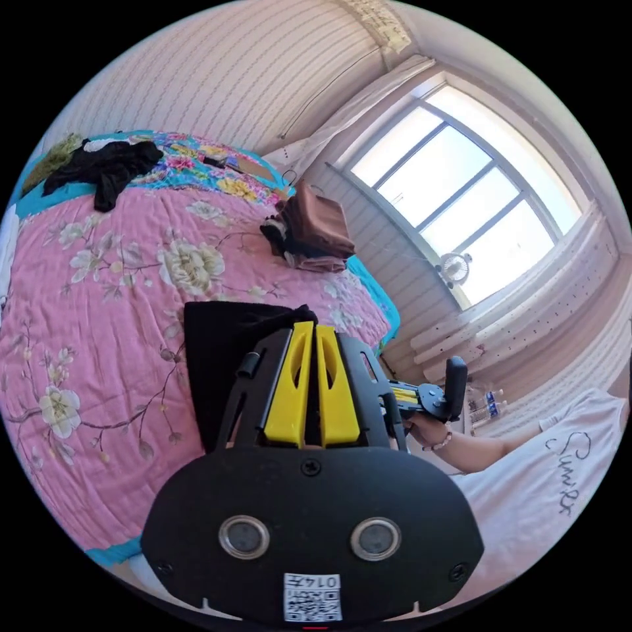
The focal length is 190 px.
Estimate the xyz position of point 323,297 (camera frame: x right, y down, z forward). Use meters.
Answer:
(0.020, -0.086, 0.665)

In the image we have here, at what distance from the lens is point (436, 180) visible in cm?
124.1

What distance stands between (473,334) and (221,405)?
1.655 m

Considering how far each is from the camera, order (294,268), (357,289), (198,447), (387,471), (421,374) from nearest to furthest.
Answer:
1. (387,471)
2. (198,447)
3. (294,268)
4. (357,289)
5. (421,374)

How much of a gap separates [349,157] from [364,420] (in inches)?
92.35

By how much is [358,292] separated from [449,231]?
1.305 metres

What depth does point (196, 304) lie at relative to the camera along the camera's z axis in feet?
1.093

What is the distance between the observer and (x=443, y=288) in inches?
53.95

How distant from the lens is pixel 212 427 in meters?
0.244

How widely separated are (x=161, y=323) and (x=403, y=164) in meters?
2.242

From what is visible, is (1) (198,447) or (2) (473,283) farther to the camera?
(2) (473,283)

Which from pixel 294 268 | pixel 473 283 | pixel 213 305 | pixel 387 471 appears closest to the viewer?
pixel 387 471

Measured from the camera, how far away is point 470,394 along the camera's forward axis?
3.499 ft

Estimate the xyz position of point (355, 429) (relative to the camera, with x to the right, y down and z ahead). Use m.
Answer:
(0.014, 0.040, 0.062)

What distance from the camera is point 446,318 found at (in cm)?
140.3

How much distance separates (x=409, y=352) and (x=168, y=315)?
71.65 inches

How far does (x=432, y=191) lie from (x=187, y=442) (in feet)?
7.247

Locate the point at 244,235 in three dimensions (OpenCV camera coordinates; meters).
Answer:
(-0.251, -0.295, 0.567)

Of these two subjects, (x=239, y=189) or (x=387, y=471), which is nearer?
(x=387, y=471)

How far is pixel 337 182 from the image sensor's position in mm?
1585

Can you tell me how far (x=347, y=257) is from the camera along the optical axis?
2.438 ft

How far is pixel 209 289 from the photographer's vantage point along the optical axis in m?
0.386

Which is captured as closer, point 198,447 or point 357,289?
point 198,447
